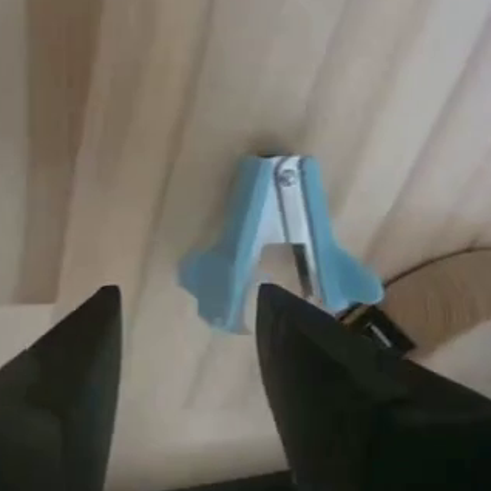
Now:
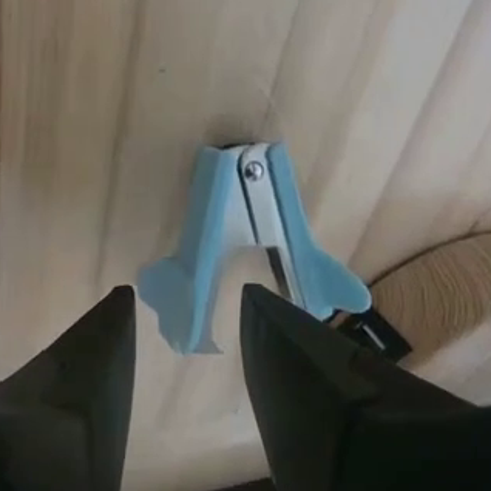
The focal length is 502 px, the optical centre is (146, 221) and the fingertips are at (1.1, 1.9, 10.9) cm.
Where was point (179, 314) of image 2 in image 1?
[217, 299]
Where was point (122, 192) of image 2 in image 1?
[174, 189]
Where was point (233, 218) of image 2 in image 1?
[268, 216]
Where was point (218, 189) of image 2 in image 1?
[259, 190]
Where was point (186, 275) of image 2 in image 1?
[227, 262]
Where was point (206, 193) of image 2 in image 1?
[248, 194]
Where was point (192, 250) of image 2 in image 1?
[233, 242]
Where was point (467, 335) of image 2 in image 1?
[463, 338]
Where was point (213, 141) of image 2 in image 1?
[255, 151]
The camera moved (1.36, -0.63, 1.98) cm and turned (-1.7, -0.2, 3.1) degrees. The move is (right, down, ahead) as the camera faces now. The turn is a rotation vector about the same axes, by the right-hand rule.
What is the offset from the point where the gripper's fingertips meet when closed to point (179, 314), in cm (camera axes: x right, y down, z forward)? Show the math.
Match in image 1: (217, 299)
Lens distortion: small
Without the rotation = (217, 299) rotated by (1.7, 0.2, -3.1) degrees = (222, 280)
Shift in x = 222 - 179 = 43 px
Pixels from centre = 222 - 146 = 76 px
Depth = (focal length · move right - pixels from centre · move ahead) / shift = (502 · 1.36 - 76 · 1.98) / 43 = (682.72 - 150.48) / 43 = 532.24 / 43 = 12.4 cm
Right of the camera = (x - centre x) · depth / focal length = (179 - 146) · 12.4 / 502 = 0.8 cm
Down from the camera = (y - centre y) · depth / focal length = (314 - 221) · 12.4 / 502 = 2.3 cm
Offset = (right, down, depth) - fingertips = (0.8, 2.3, 12.4) - (1.1, 1.9, 10.9) = (-0.3, 0.4, 1.5) cm
If I closed now, would that point be between the fingertips? maybe
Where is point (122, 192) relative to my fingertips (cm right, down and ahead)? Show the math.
Match in image 1: (174, 189)
Lens distortion: small
Without the rotation = (174, 189) rotated by (1.7, 0.2, -3.1) degrees = (174, 172)
Shift in x = 174 - 122 = 52 px
Pixels from centre = 174 - 146 = 28 px
Depth = (focal length · move right - pixels from centre · move ahead) / shift = (502 · 1.36 - 28 · 1.98) / 52 = (682.72 - 55.44) / 52 = 627.28 / 52 = 12.1 cm
Right of the camera = (x - centre x) · depth / focal length = (122 - 146) · 12.1 / 502 = -0.6 cm
Down from the camera = (y - centre y) · depth / focal length = (192 - 221) · 12.1 / 502 = -0.7 cm
Offset = (right, down, depth) - fingertips = (-0.6, -0.7, 12.1) - (1.1, 1.9, 10.9) = (-1.7, -2.6, 1.2) cm
If I closed now, would that point be between the fingertips? no
